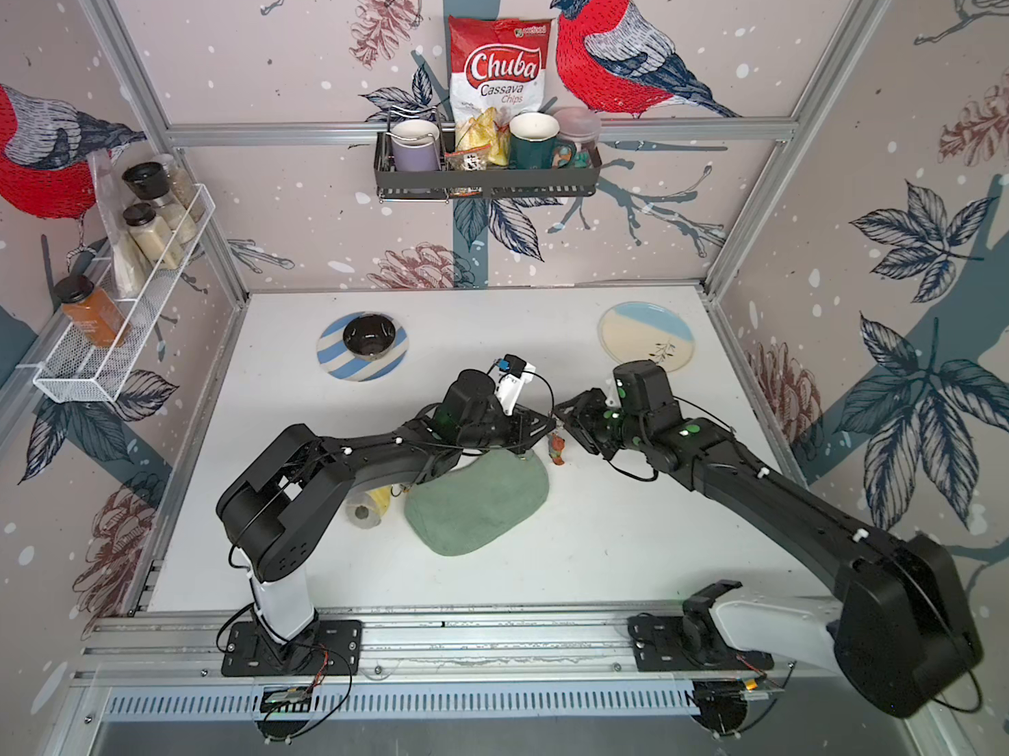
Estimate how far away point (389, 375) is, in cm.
107.5
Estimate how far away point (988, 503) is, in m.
0.643
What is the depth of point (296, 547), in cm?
48.1
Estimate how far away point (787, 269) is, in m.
1.006
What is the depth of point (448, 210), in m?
1.141
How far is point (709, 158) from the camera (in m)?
1.052
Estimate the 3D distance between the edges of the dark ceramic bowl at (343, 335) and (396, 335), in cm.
11.6
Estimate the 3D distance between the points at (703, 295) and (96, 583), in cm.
136.6
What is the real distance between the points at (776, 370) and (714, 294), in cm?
27.4
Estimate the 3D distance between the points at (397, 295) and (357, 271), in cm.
11.6
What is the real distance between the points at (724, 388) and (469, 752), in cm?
82.7
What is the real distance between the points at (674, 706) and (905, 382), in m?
0.588
